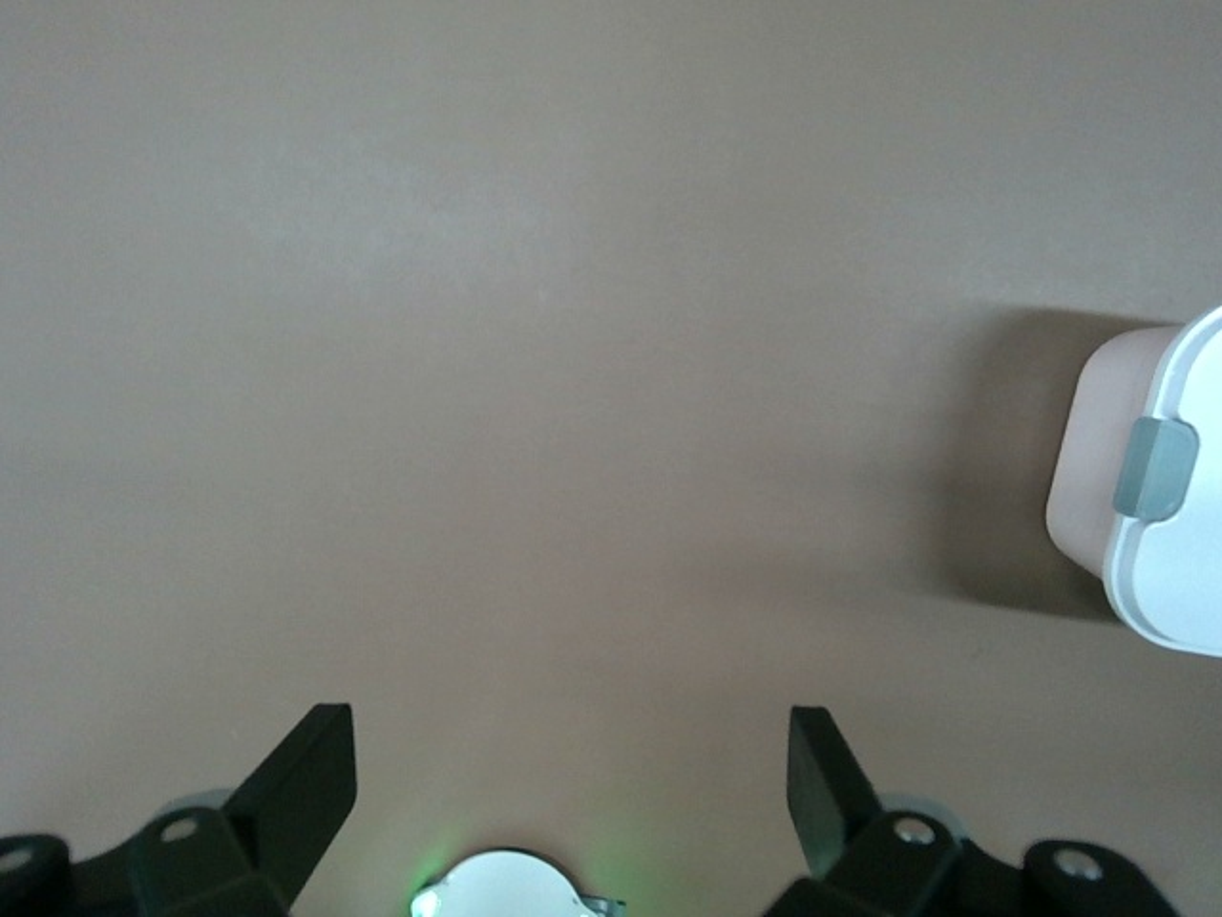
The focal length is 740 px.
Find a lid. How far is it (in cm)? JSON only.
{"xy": [1165, 549], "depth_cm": 47.9}
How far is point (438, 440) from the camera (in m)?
0.644
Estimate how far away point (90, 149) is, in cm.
60.8
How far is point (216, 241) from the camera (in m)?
0.618
